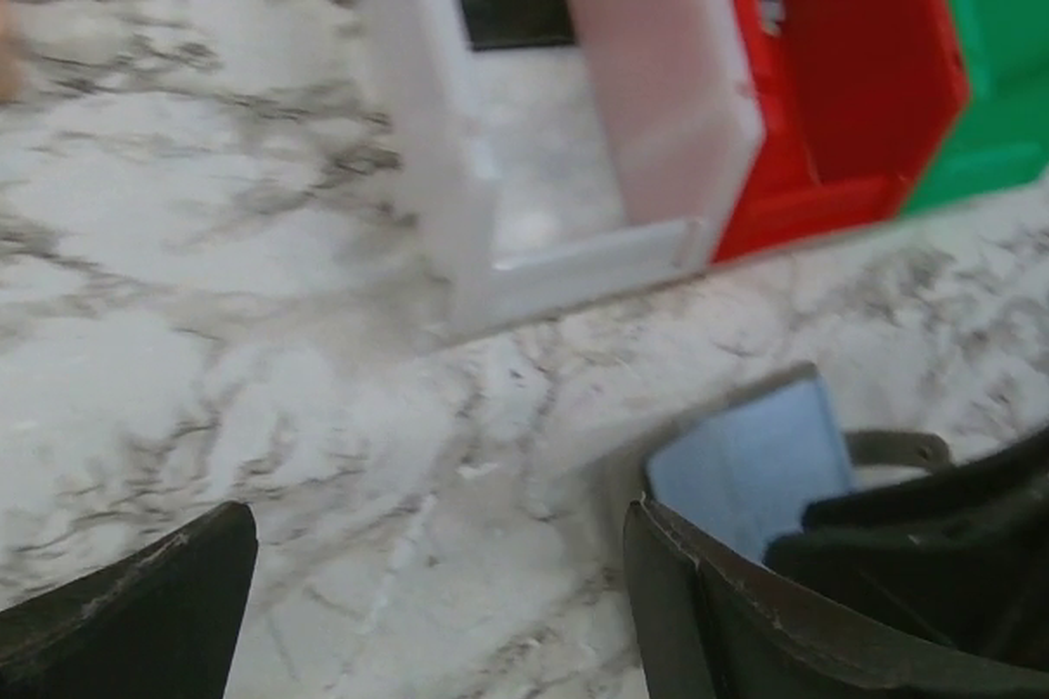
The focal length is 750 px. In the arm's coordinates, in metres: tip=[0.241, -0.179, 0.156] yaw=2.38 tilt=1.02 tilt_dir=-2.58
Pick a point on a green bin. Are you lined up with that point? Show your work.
Green bin: at (1039, 44)
Going straight down, the gripper lands at: (313, 508)
Gap right in the image ≈ 0.357 m
Gap up in the image ≈ 0.238 m
Image right, in the arm's axes = (cos(yaw), sin(yaw)) = (cos(2.38), sin(2.38)) = (-0.724, 0.690)
Image up, in the arm's axes = (-sin(yaw), cos(yaw)) = (-0.690, -0.724)
Move = gap right × image right + gap up × image up = 0.357 × (-0.724, 0.690) + 0.238 × (-0.690, -0.724) = (-0.423, 0.074) m
New position = tip + move = (0.241, -0.179) + (-0.423, 0.074) = (-0.182, -0.105) m
Length of the move = √((-0.423)² + 0.074²) = 0.429 m
Lined up (within 0.02 m)? 0.429 ≥ 0.02, so no
